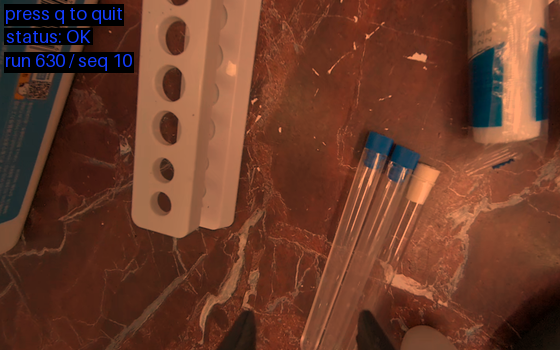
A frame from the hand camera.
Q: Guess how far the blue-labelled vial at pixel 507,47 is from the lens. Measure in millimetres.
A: 114
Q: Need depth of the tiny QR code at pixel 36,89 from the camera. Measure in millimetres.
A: 189
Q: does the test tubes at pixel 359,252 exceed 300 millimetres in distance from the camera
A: No
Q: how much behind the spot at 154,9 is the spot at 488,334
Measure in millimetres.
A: 27
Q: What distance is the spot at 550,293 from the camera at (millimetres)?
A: 151
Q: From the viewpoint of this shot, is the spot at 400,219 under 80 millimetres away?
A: No
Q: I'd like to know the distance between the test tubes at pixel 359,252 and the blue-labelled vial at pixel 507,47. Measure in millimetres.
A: 138
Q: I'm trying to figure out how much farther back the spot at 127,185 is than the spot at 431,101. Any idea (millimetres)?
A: 66
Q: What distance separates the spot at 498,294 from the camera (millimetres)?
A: 160
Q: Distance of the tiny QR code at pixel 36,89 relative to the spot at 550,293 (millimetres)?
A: 361
